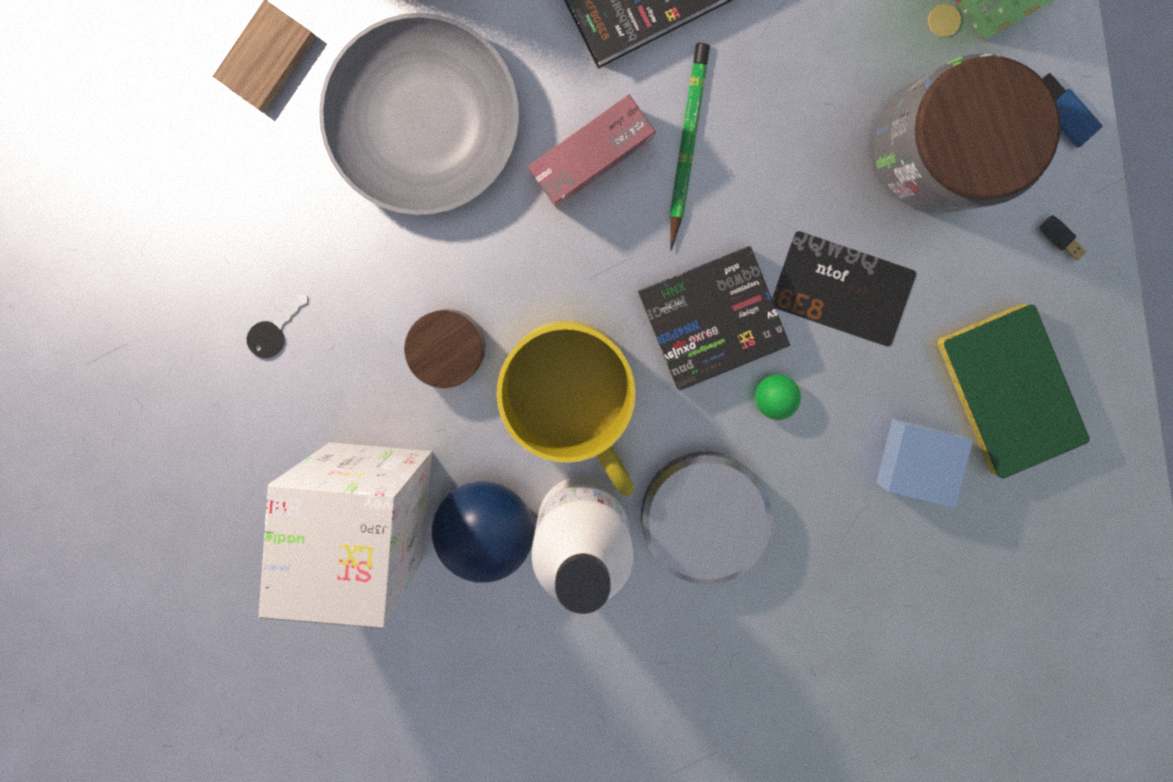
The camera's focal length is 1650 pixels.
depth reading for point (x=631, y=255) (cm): 109.8
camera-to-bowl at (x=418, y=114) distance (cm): 108.7
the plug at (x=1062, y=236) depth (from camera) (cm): 108.7
